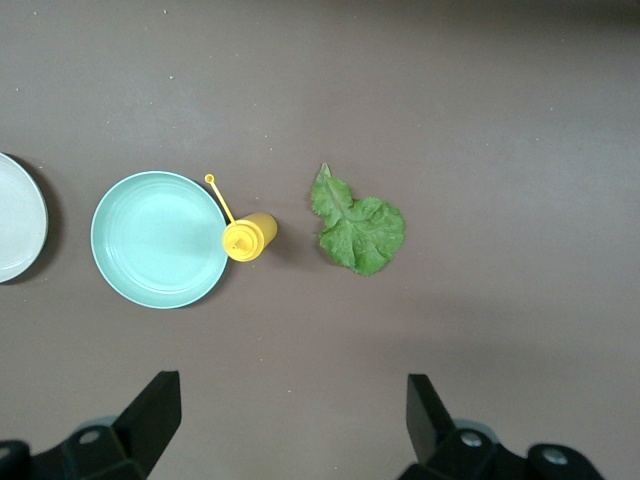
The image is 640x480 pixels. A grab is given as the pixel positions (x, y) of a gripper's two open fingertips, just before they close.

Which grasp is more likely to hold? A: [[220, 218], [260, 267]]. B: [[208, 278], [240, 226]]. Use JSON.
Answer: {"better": "A", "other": "finger_hits_object"}

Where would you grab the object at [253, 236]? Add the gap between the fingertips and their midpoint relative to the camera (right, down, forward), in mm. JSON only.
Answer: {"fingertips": [[229, 260], [269, 221]], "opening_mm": 66, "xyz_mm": [-85, -1, 452]}

